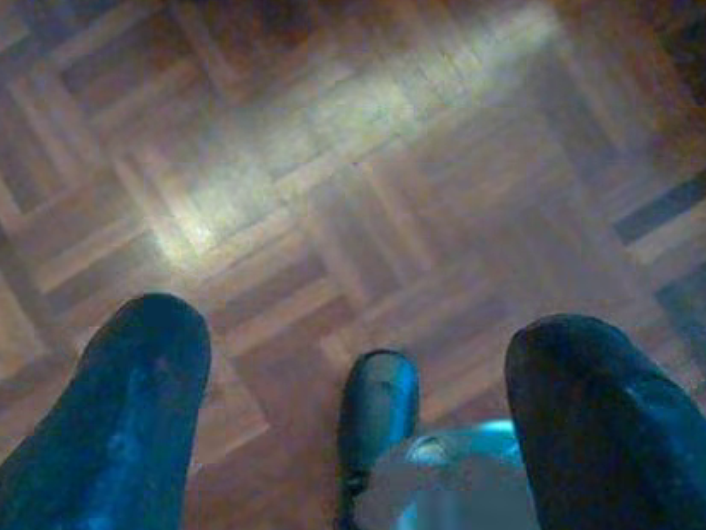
Next, the distance between the parquet floor at pixel (323, 164) and the point at (580, 185). Measure in cm. A rough figure will do. Just the number.
24
camera to the point at (240, 510) distance pls
Measure in cm. A rough figure will do. Just the number.
66
Any idea how far the point at (50, 224) is from the point at (240, 510)? Measure in cm. A rough figure will do. Just the number.
34
distance from camera to the parquet floor at pixel (323, 164)? Measure in cm. A rough figure will do. Just the number.
67
Can you estimate how far the point at (489, 207) is from the point at (236, 221)? Measure in cm. A rough figure will do. Just the number.
24
Is the point at (62, 154) at less than 88 cm from the camera?
yes
